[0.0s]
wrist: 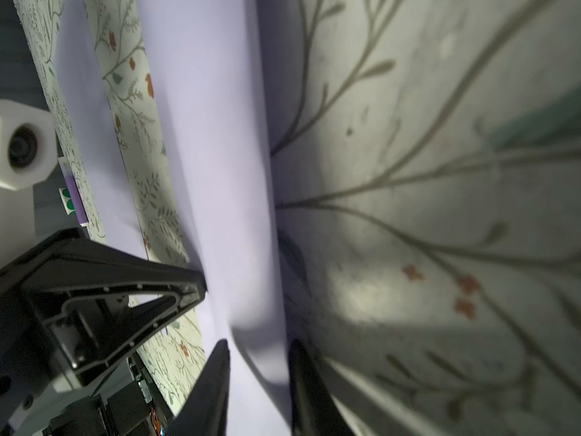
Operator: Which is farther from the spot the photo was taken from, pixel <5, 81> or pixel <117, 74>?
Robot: pixel <5, 81>
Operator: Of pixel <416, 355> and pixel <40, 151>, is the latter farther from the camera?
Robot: yes
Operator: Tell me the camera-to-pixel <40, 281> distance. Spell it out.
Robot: nine centimetres
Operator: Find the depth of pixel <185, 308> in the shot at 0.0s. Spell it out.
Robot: twelve centimetres
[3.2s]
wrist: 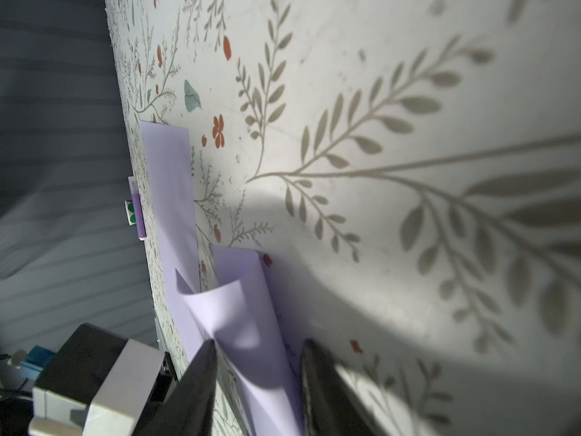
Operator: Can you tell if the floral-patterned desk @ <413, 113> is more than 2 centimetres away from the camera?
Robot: yes
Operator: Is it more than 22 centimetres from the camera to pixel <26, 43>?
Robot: yes
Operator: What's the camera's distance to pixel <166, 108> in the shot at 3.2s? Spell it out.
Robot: twenty-one centimetres
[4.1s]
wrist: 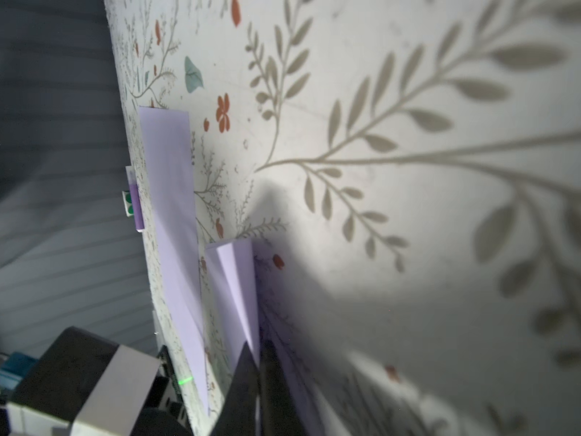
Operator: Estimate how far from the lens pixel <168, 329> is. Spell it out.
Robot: forty-four centimetres
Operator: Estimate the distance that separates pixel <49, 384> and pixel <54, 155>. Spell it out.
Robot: fifty-nine centimetres
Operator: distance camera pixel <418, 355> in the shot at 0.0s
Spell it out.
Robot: seven centimetres
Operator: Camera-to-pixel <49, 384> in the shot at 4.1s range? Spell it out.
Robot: eight centimetres
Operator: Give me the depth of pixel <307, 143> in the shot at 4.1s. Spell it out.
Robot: seven centimetres
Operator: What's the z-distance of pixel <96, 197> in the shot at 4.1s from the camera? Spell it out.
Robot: fifty-four centimetres
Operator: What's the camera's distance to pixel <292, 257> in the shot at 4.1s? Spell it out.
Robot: nine centimetres
